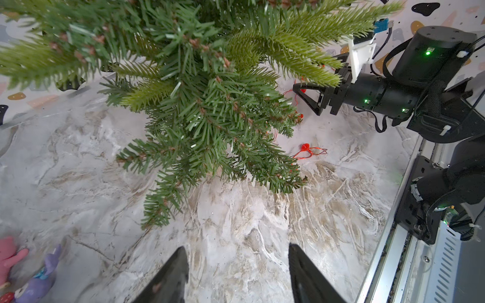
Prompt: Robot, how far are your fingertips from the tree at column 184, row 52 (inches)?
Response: 4.8 inches

